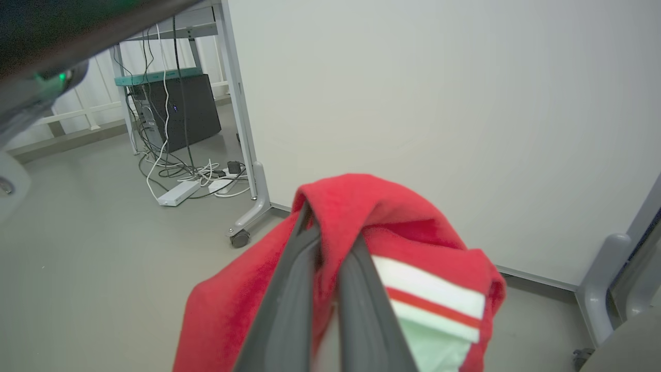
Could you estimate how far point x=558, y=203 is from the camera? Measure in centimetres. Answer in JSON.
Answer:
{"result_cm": 52}
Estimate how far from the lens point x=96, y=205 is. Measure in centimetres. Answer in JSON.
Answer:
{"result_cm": 120}
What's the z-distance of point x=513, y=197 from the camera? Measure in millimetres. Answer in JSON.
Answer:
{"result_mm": 560}
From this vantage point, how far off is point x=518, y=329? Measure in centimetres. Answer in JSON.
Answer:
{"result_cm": 58}
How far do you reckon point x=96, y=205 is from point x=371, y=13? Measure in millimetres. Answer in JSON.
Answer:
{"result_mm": 1467}
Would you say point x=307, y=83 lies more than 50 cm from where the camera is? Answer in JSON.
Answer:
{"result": true}
